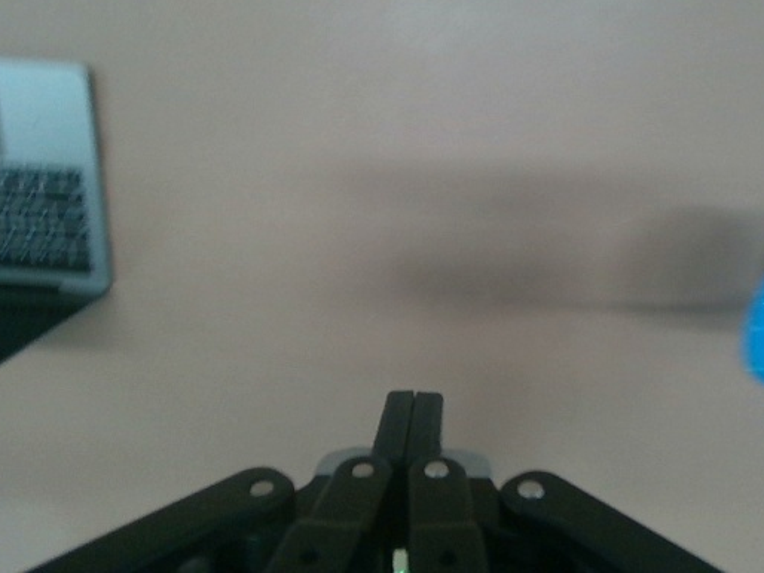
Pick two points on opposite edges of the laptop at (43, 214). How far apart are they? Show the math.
True span ≈ 23.6 cm
Opposite edges: (43, 61), (43, 333)
Span in pixels = 333 - 61 = 272 px
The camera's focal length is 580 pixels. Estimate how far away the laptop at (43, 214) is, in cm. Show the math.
Depth = focal length * true span / span in pixels = 580 * 23.6 / 272 = 50.3 cm
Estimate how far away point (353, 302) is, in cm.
55.3
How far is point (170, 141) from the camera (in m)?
0.52
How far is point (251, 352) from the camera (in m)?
0.57
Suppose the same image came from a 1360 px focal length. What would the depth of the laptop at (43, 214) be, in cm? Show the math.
Depth = focal length * true span / span in pixels = 1360 * 23.6 / 272 = 118.0 cm
